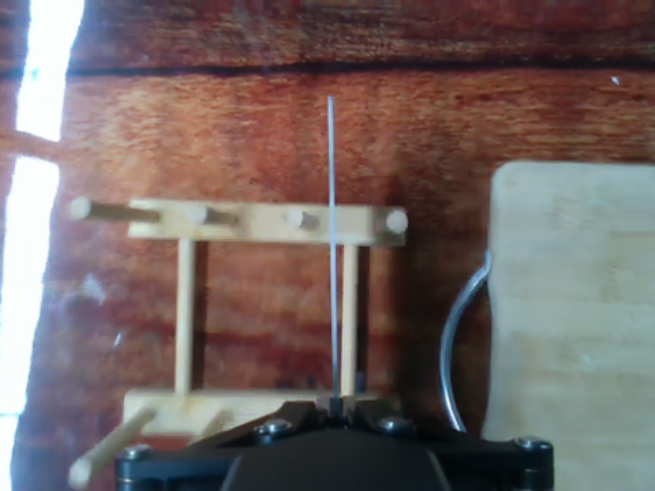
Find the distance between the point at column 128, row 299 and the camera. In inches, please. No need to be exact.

14in

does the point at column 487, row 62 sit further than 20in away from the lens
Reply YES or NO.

NO

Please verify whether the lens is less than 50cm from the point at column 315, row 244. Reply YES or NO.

YES

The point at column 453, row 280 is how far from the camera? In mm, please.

361mm

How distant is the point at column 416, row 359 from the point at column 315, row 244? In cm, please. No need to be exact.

9cm

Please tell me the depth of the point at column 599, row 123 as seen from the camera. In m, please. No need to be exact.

0.36m

